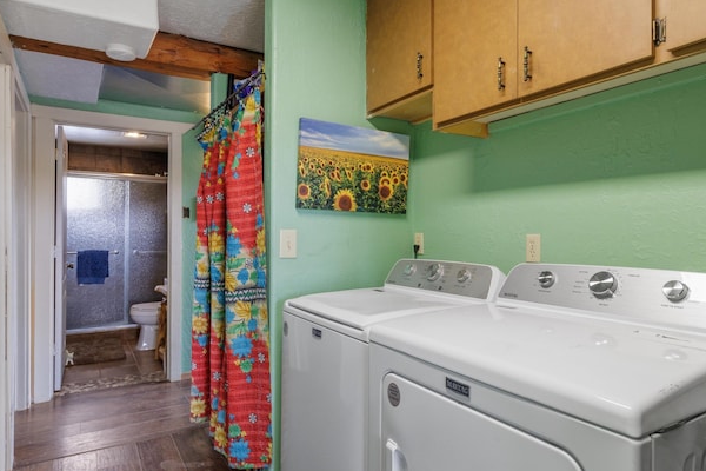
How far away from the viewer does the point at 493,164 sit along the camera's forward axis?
5.67 feet

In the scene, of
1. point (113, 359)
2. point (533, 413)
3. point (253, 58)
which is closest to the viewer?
point (533, 413)

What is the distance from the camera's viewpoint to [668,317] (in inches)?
40.9

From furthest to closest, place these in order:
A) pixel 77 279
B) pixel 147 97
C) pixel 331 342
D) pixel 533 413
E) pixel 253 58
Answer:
pixel 77 279
pixel 147 97
pixel 253 58
pixel 331 342
pixel 533 413

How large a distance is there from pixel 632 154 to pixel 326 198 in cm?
109

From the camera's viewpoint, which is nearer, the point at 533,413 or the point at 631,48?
the point at 533,413

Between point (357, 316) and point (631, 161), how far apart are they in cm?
94

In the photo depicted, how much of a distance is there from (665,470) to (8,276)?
8.76ft

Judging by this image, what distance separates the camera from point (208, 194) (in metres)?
2.13

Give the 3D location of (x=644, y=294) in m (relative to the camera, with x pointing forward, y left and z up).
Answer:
(1.11, -0.73, -0.15)

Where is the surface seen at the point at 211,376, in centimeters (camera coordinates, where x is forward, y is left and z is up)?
(202, 66, -65)

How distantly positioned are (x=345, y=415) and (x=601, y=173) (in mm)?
1086

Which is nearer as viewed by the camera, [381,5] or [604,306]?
[604,306]

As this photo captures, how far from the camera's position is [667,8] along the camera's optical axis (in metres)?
0.97

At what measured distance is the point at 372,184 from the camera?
196 centimetres

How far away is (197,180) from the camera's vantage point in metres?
3.50

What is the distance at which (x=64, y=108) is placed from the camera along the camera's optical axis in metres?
3.08

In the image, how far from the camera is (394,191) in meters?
2.03

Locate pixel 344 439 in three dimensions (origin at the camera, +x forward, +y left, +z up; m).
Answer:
(1.28, 0.03, -0.60)

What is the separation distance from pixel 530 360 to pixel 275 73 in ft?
4.74

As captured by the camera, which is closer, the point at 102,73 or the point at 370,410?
the point at 370,410

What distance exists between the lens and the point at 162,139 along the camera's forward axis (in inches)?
187

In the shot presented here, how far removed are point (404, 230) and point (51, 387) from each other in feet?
9.08
